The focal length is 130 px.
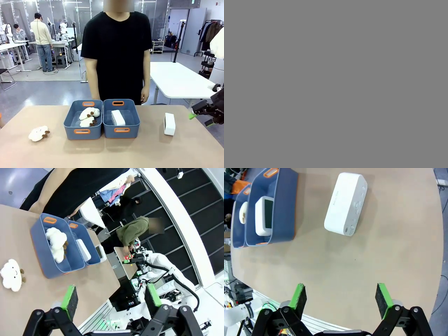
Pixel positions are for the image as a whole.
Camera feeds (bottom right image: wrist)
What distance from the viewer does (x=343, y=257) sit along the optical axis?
0.319 metres

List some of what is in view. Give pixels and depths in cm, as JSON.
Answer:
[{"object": "white block", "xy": [346, 203], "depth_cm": 23.0}]

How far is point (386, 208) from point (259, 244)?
375 mm

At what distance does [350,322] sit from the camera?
1.055ft

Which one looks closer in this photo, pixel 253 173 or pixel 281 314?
pixel 281 314

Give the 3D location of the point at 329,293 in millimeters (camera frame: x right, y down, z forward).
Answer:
(-19, 111, 345)

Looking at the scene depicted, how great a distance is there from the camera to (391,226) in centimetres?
26.2

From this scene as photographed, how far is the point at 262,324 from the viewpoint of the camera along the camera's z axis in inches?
2.87

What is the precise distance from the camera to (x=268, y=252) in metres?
0.464

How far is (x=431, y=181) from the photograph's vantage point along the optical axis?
0.201 meters

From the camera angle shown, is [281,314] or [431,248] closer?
[281,314]

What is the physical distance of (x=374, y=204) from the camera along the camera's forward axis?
0.273m

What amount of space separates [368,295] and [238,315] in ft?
2.665

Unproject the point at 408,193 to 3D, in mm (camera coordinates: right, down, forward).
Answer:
(167, -141, 233)

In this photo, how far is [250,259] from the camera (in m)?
0.556

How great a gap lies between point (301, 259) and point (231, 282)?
1.625 m

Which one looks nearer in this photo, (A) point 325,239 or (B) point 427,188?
(B) point 427,188

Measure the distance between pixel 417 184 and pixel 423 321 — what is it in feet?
0.957
